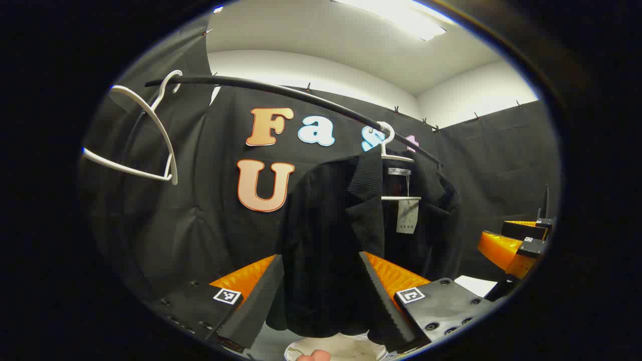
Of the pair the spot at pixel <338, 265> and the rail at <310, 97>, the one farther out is the spot at pixel <338, 265>.
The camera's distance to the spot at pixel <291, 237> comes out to 31.6 centimeters.
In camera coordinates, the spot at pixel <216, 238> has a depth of 76.8 centimeters.
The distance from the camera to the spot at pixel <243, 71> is 99.3 centimeters.
